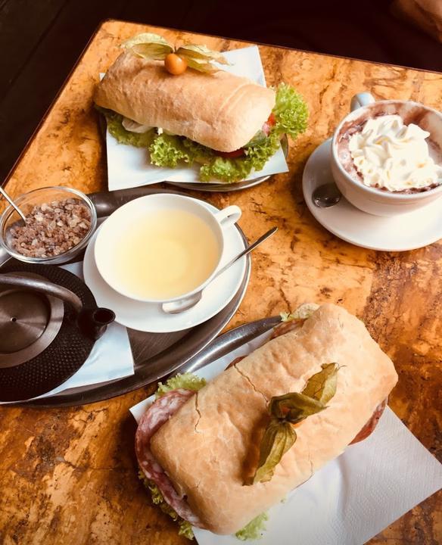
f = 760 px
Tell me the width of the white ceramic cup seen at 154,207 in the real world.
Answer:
3.9 inches
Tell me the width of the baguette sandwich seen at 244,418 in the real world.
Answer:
4.1 inches
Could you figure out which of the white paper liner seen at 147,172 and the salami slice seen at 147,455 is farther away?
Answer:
the white paper liner
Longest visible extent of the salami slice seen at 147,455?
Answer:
3.7 inches
